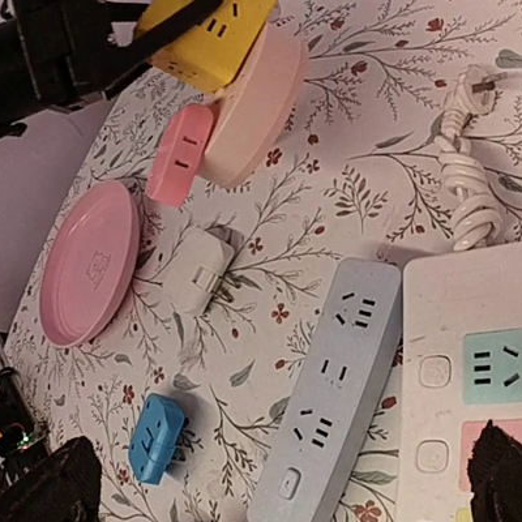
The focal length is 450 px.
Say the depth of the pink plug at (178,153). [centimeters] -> 21.7
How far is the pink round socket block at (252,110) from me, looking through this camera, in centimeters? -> 21.6
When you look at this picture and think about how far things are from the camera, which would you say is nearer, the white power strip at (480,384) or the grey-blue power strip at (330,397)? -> white power strip
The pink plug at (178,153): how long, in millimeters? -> 56
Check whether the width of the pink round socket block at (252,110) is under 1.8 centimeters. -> nope
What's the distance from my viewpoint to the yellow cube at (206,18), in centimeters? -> 21.2
